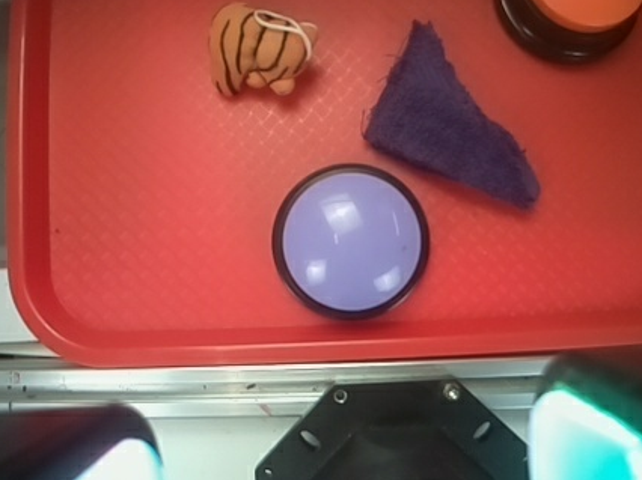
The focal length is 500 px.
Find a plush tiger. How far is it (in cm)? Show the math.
Pixel: (261, 45)
Edges: (210, 46), (310, 62)
Size in the image = sqrt((310 - 210)**2 + (62 - 46)**2) = 101 px
True size ~ 5.7 cm
Depth = focal length * true size / size in the image = 500 * 5.7 / 101 = 28.2 cm
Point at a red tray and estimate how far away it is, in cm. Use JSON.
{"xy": [79, 295], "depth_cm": 29.3}
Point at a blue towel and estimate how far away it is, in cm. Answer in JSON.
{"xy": [449, 122], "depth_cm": 28.4}
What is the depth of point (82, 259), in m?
0.294
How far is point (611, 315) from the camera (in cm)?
29.0
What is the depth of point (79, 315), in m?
0.294
